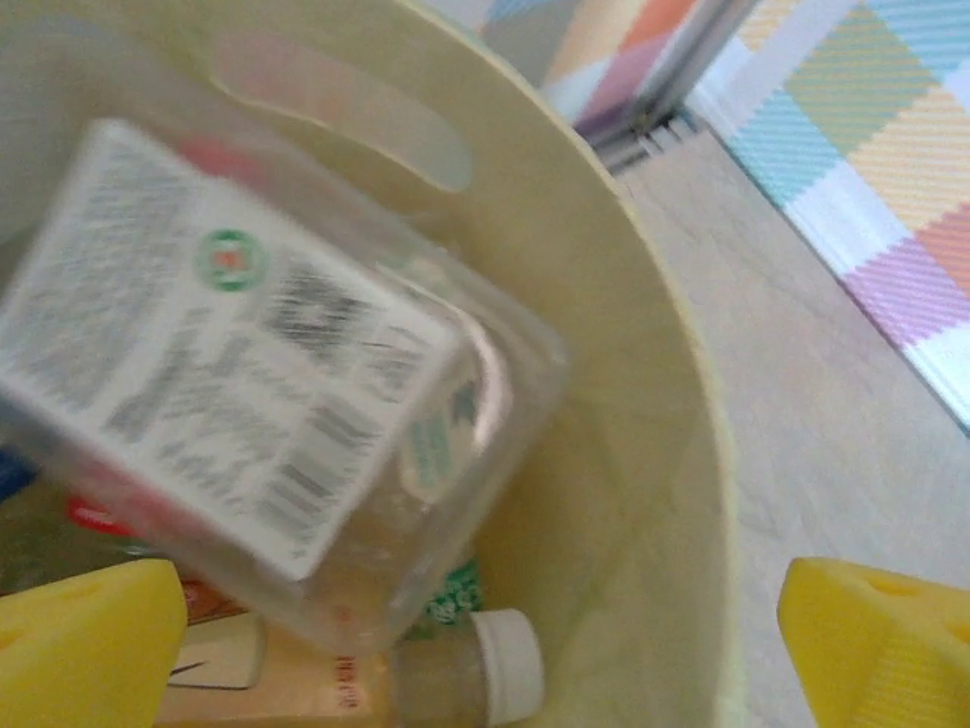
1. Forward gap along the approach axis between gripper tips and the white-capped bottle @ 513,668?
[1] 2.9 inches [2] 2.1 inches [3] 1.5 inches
3
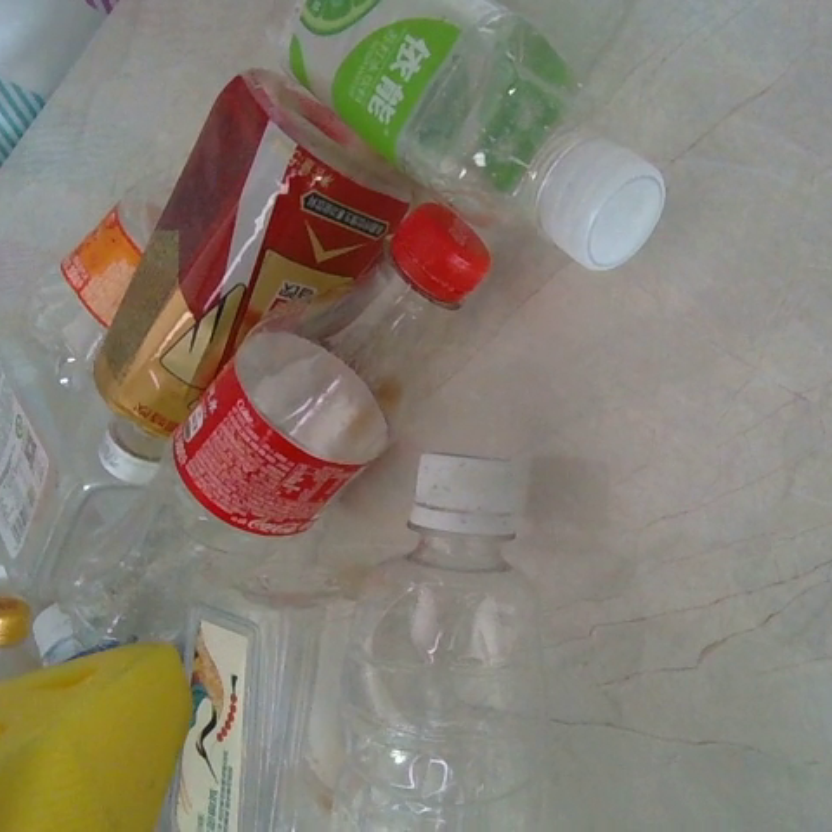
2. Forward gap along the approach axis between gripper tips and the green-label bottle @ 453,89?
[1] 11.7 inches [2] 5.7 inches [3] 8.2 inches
2
